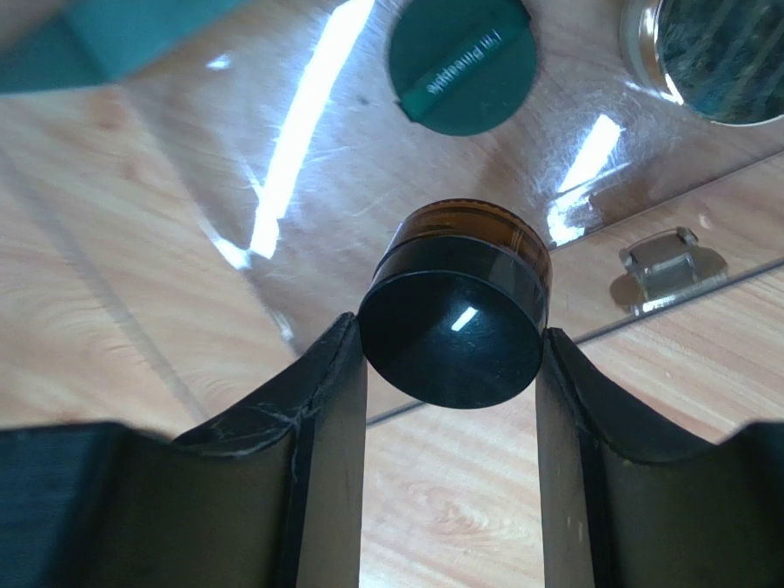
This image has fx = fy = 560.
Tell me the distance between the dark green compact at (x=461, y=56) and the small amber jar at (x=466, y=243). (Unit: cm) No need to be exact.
Estimated: 9 cm.
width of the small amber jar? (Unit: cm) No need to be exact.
That'd be about 4 cm.
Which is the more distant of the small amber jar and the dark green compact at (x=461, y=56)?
The dark green compact lies farther out.
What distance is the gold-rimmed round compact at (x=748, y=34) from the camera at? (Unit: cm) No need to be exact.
Close to 15 cm.
